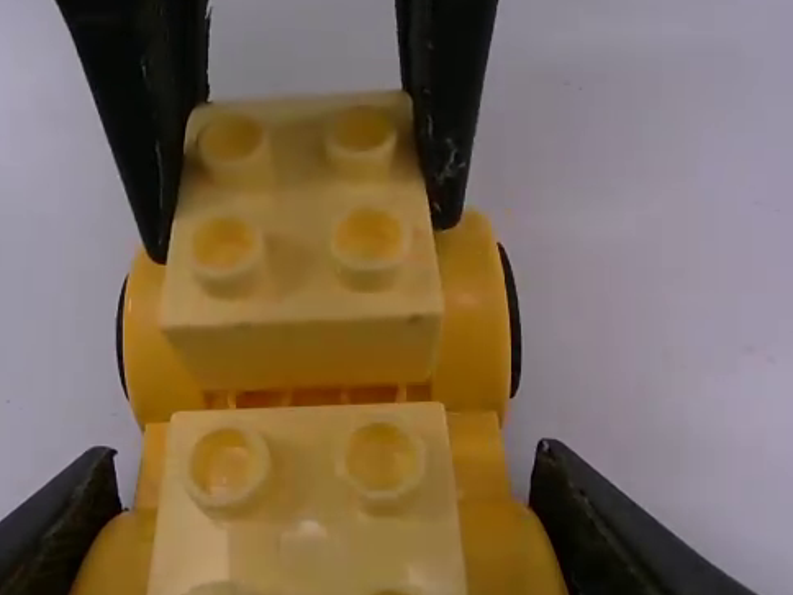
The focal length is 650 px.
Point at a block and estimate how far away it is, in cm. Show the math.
Location: (308, 518)
Edge pixels: (158, 518), (457, 518)
Apparent span = 457 - 158 = 299 px
Actual span ≈ 3.1 cm
Depth = focal length * actual span / apparent span = 650 * 3.1 / 299 = 6.7 cm
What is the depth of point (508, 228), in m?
0.13
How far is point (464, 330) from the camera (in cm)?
8.5
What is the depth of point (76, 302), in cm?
13.2
